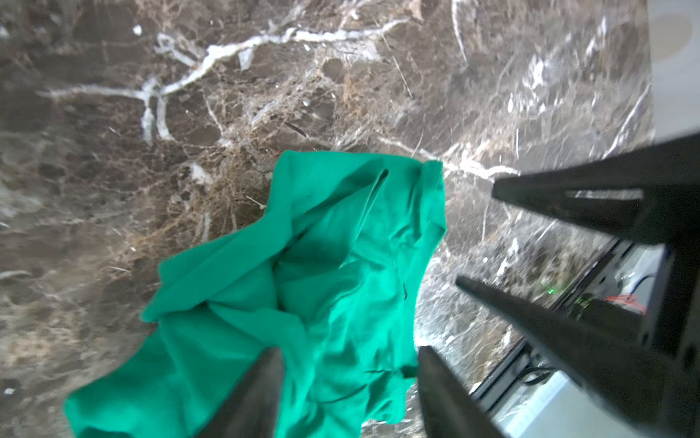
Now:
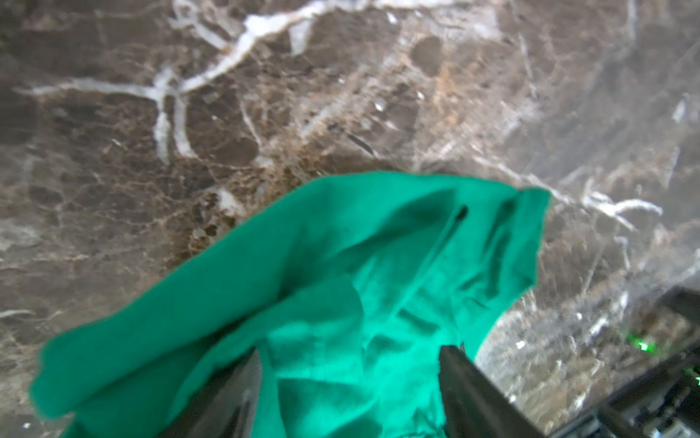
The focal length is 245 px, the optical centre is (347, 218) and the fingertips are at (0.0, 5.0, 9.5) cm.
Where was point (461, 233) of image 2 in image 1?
[388, 192]
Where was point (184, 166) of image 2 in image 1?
[164, 147]
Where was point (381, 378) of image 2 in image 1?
[347, 315]
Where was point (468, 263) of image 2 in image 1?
[398, 216]
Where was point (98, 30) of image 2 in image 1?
[103, 53]
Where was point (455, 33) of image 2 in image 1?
[350, 56]
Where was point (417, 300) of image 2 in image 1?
[364, 244]
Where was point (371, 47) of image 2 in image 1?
[295, 65]
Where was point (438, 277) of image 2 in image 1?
[377, 226]
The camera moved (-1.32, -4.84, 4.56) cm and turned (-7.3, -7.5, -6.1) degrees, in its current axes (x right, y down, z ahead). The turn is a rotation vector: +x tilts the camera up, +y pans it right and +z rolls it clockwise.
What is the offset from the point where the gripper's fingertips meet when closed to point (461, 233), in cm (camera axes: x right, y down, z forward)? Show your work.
In image 1: (388, 192)
Lens distortion: small
With the camera's turn undone = (388, 192) rotated by (7.3, 7.5, 6.1) degrees = (428, 165)
Parallax in y = 165 − 233 = -68 px
Pixels from centre = 165 − 218 = -53 px
Depth = (focal length × move down − pixels from centre × move ahead) ÷ parallax = (245 × (-4.84) − (-53) × 4.56) ÷ (-68) = (-1185.8 − (-241.68)) ÷ (-68) = -944.12 ÷ (-68) = 13.9 cm
Right of the camera = (x − centre x) × depth ÷ focal length = (461 − 347) × 13.9 ÷ 245 = 6.5 cm
Down from the camera = (y − centre y) × depth ÷ focal length = (233 − 218) × 13.9 ÷ 245 = 0.9 cm
Offset = (right, down, depth) − fingertips = (6.5, 0.9, 13.9) − (0.0, 5.0, 9.5) = (6.5, -4.1, 4.4) cm
Would the fingertips close on that exact spot? no
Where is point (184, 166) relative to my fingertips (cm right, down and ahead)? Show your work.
In image 1: (164, 147)
Lens distortion: small
With the camera's turn undone = (164, 147) rotated by (7.3, 7.5, 6.1) degrees = (212, 102)
Parallax in y = 102 − 166 = -64 px
Pixels from centre = 102 − 218 = -116 px
Depth = (focal length × move down − pixels from centre × move ahead) ÷ parallax = (245 × (-4.84) − (-116) × 4.56) ÷ (-64) = (-1185.8 − (-528.96)) ÷ (-64) = -656.84 ÷ (-64) = 10.3 cm
Right of the camera ≈ -6.8 cm
Down from the camera ≈ -2.0 cm
Offset = (right, down, depth) − fingertips = (-6.8, -2.0, 10.3) − (0.0, 5.0, 9.5) = (-6.8, -7.0, 0.8) cm
Would the fingertips close on that exact spot? no
